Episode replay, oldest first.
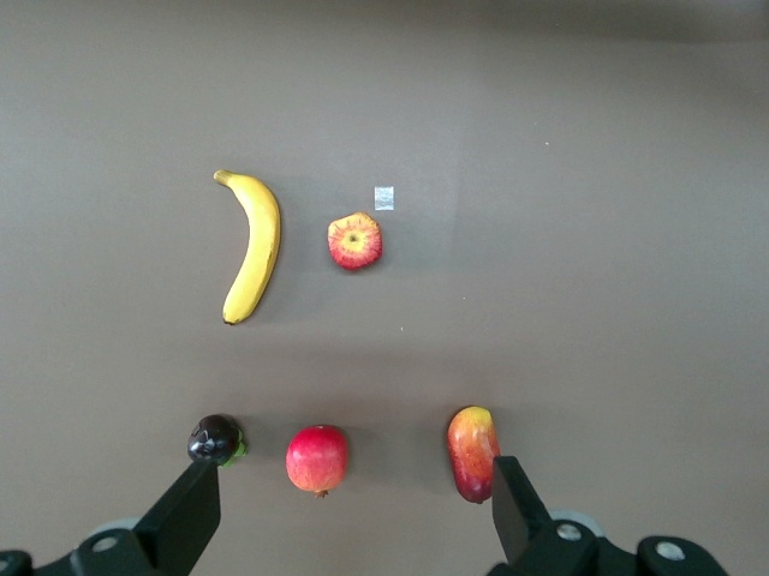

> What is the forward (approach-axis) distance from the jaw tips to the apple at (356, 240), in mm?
380
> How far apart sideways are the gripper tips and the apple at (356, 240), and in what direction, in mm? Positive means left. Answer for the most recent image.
27
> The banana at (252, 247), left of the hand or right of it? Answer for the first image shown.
left
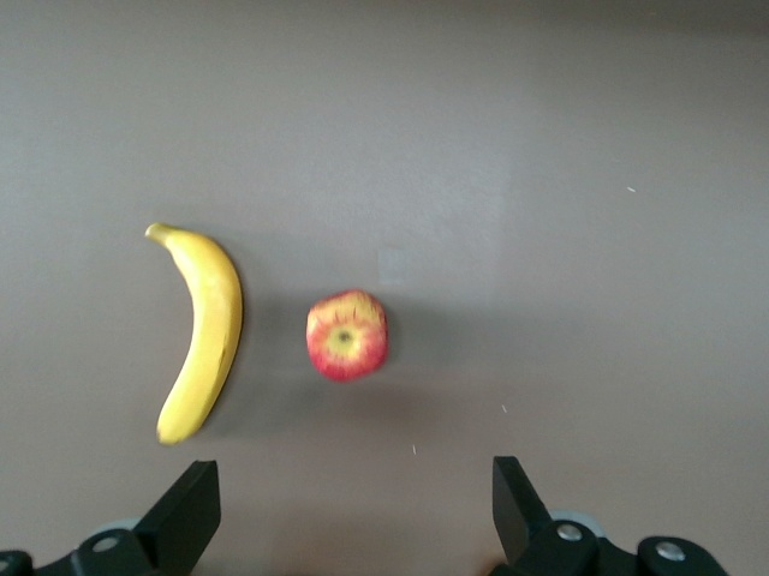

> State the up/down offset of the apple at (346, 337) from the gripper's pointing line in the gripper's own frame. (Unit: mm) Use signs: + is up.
11
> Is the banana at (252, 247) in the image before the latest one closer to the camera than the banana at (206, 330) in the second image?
No
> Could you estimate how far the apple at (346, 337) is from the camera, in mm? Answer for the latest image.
357
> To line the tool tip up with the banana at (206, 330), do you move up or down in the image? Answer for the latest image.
up
